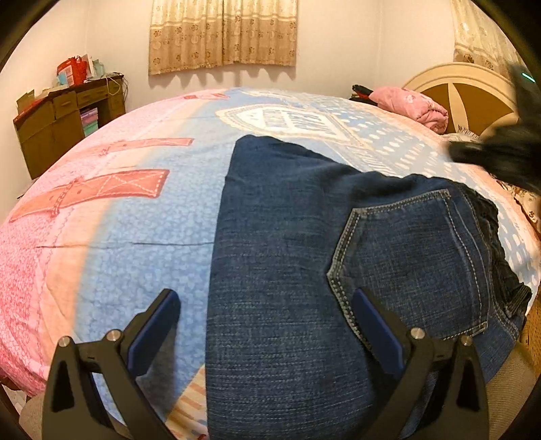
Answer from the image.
- depth diff the surface at (94, 221) - the surface at (287, 326) (centimeters): 4
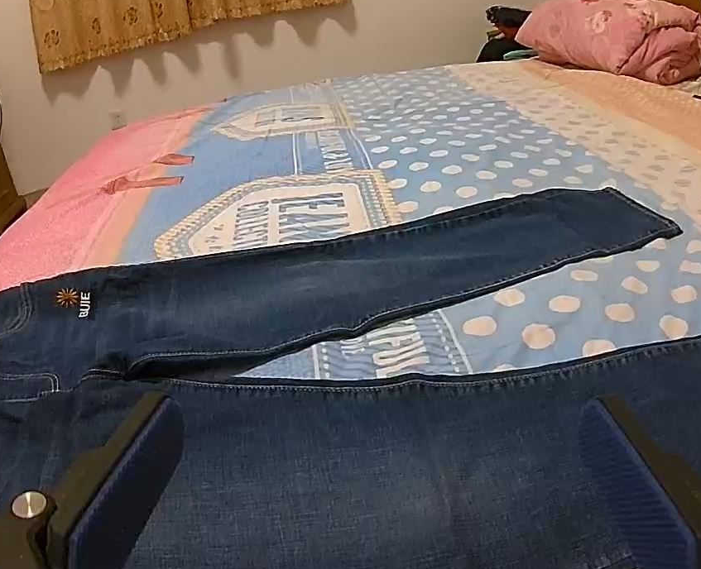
- depth diff the surface at (21, 83) - the surface at (608, 100) (centimeters): 89
